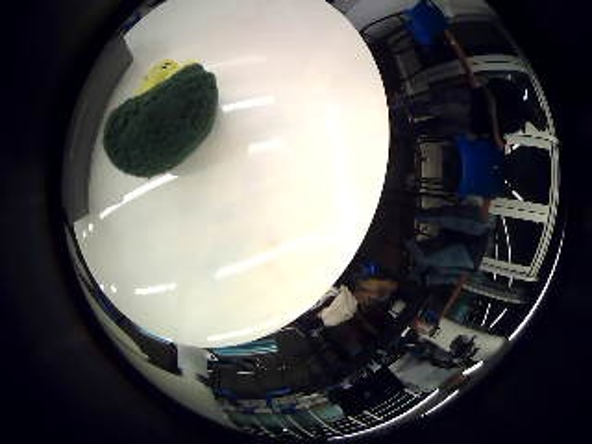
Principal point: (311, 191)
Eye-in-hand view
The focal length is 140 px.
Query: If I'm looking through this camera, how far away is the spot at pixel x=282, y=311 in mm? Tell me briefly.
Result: Somewhere near 208 millimeters.
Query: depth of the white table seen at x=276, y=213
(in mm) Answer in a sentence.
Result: Its depth is about 195 millimeters.
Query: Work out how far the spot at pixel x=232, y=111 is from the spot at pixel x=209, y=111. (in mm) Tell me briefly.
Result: roughly 64 millimeters
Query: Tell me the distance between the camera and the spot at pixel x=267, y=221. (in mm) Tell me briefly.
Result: Roughly 190 millimeters.
